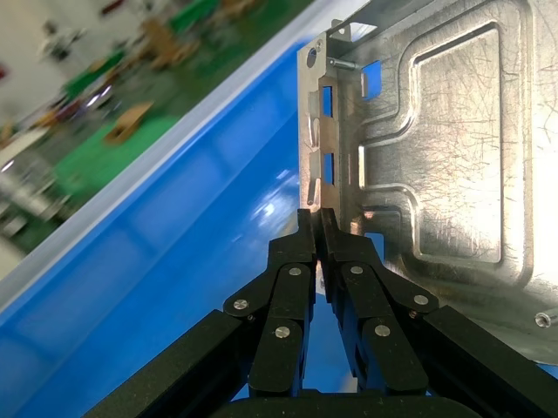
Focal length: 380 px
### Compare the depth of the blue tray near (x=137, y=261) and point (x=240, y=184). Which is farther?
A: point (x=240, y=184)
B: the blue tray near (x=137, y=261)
A

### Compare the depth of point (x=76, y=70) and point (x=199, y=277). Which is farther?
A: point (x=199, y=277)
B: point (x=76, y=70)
B

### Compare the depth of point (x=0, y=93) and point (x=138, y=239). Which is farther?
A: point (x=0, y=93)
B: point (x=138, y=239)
A

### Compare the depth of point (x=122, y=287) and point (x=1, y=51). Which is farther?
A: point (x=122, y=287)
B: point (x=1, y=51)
B

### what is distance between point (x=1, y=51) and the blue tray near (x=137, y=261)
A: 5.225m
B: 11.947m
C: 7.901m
A

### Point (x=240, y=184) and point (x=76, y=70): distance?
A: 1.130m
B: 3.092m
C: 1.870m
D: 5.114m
D

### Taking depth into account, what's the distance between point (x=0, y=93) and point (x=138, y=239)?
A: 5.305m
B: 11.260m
A

